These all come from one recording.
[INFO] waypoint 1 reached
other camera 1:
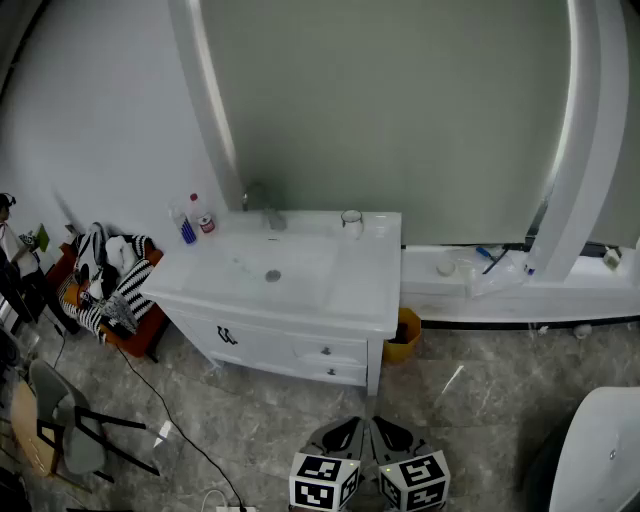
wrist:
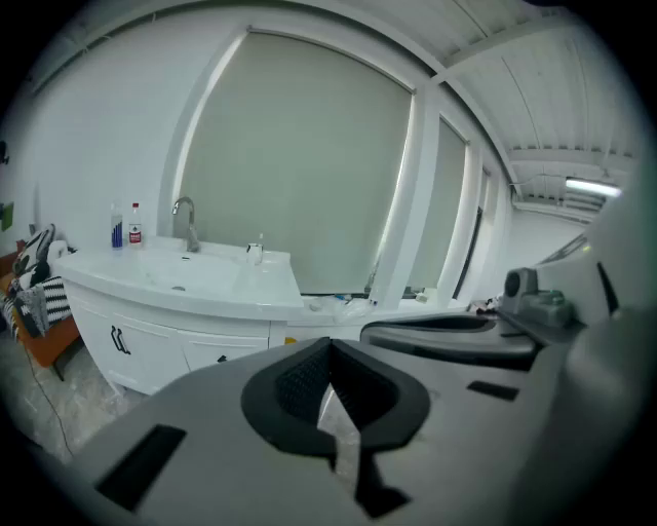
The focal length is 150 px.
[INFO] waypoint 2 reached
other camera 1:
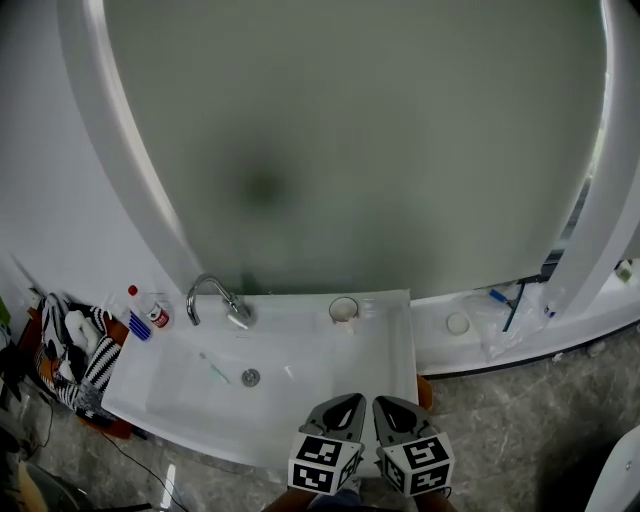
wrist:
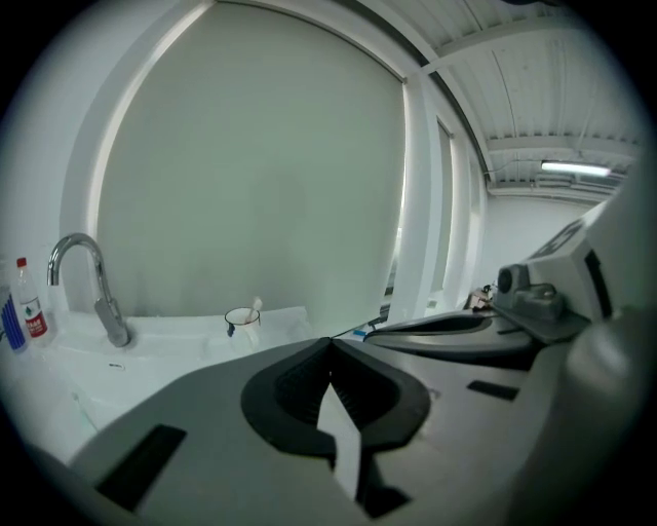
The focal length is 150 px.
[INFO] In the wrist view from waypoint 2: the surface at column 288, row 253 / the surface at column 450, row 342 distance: 633 mm
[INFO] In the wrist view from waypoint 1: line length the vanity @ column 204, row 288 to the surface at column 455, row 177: 2505 mm
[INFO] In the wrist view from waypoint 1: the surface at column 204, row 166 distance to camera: 706 mm
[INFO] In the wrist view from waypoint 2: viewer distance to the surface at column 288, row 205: 605 mm
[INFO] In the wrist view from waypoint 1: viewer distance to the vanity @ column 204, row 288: 597 mm
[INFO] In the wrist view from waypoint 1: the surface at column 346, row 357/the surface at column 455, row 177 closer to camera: the surface at column 346, row 357
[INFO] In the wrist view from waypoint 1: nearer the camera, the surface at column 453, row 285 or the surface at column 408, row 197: the surface at column 408, row 197
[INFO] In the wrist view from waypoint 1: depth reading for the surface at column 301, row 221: 1039 mm
